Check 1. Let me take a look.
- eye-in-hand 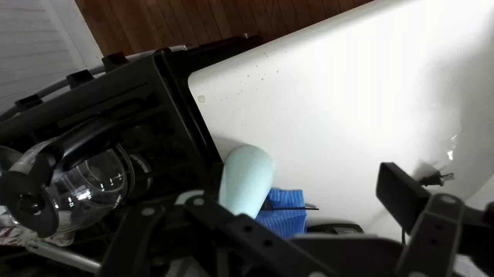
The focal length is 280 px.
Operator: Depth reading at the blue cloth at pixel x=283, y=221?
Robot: 517 millimeters
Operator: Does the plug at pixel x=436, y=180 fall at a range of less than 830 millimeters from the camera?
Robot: yep
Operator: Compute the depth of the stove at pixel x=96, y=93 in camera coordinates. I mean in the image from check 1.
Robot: 469 millimeters
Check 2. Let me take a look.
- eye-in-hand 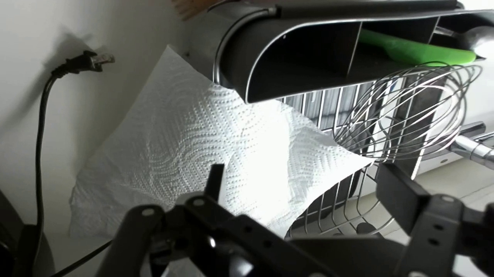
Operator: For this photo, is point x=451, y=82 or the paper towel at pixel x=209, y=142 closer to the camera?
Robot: the paper towel at pixel x=209, y=142
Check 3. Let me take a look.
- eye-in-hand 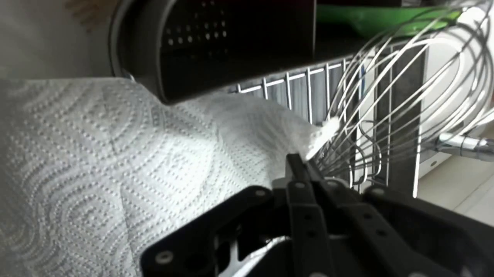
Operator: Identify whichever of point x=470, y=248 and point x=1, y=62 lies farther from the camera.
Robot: point x=1, y=62
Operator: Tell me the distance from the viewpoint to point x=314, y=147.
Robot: 163 millimeters
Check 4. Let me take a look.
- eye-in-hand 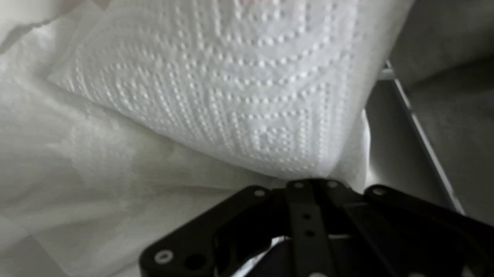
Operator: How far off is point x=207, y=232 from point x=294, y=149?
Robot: 54 millimeters
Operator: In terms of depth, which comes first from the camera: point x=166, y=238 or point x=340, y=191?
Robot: point x=166, y=238
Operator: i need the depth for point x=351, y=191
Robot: 123 millimeters
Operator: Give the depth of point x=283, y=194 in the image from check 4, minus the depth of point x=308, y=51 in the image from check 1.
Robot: -273 millimeters
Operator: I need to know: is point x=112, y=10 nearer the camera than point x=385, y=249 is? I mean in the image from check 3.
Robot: nope
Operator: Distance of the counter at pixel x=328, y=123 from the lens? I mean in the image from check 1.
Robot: 435 millimeters
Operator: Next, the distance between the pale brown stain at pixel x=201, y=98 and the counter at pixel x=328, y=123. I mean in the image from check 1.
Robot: 205 millimeters
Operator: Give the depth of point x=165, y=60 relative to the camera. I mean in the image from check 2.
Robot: 256 millimeters
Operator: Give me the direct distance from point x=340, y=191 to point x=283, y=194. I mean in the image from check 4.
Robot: 24 millimeters
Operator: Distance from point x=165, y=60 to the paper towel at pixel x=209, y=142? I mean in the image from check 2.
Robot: 84 millimeters
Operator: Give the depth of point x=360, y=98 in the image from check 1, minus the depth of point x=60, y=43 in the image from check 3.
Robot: 189 millimeters
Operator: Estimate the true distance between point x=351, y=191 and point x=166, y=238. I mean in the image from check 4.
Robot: 79 millimeters
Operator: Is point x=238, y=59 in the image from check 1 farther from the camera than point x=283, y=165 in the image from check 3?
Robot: yep
